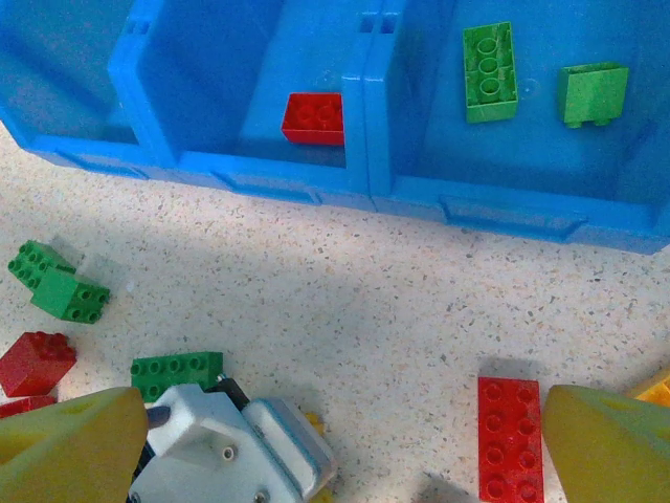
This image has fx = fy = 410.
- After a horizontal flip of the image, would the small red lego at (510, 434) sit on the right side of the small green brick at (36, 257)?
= no
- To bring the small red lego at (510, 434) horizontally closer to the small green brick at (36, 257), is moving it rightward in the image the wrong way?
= yes
